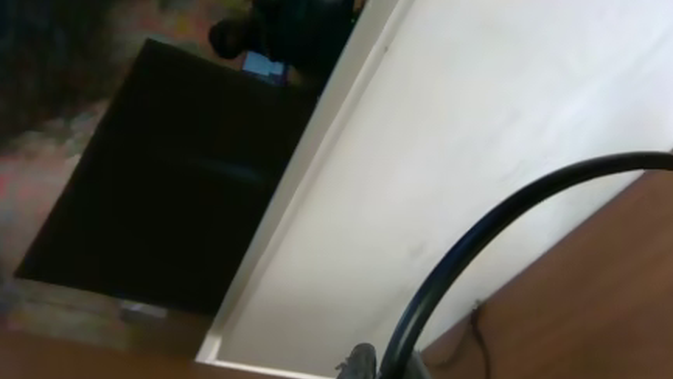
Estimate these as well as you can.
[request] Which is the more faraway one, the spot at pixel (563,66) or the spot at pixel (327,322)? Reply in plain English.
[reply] The spot at pixel (327,322) is farther.
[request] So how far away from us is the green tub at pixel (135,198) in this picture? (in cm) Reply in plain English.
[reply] This image doesn't seem to have a green tub in it.
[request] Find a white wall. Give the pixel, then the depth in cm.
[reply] (599,47), 46.8 cm
